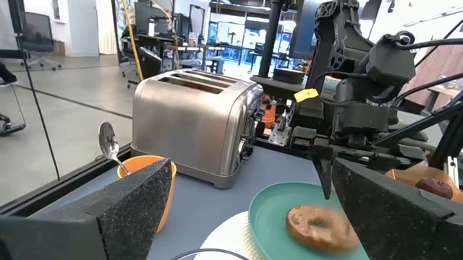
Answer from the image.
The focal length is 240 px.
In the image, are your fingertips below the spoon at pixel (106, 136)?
yes
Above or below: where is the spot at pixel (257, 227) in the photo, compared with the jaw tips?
below
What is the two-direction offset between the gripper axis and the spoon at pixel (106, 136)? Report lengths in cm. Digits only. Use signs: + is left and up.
(+17.9, -5.6)
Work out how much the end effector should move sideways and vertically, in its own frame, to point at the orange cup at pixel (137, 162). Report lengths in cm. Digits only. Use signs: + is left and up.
(+15.7, -11.1)
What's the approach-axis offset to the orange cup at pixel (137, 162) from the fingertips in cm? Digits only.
22.3
